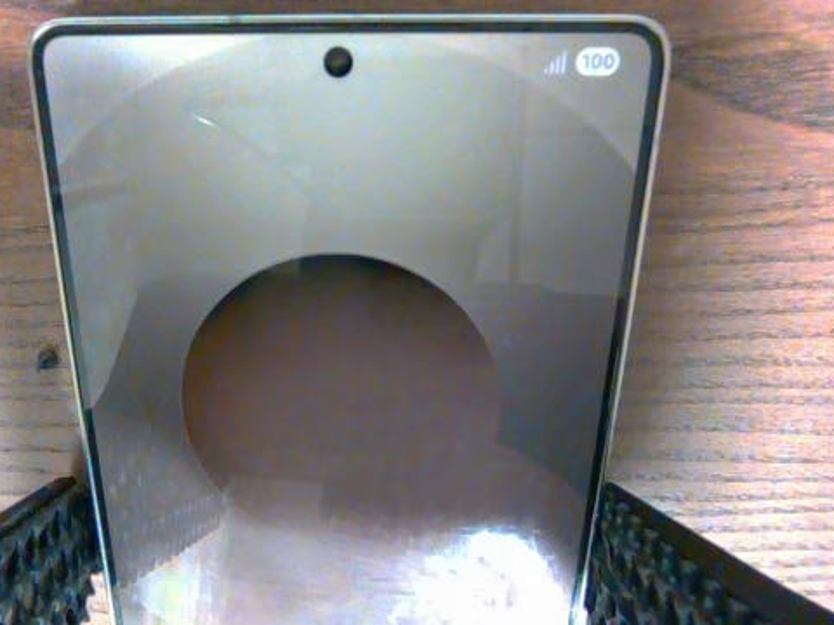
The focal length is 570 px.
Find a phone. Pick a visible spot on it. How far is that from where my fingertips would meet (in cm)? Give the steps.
Where the fingertips would meet: at (344, 513), depth ≈ 9.5 cm
Phone: at (351, 184), depth ≈ 7.5 cm
Ahead = object depth − fingertip depth = 7.5 − 9.5 = -2.0 cm
Right of the fingertips ≈ 0.1 cm
Down from the fingertips ≈ -5.1 cm
Total distance = √(ahead² + right² + down²) = √((-2.0)² + 0.1² + (-5.1)²) = 5.5 cm
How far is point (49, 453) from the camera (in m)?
0.094
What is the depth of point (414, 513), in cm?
9.1
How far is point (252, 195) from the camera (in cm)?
7.6
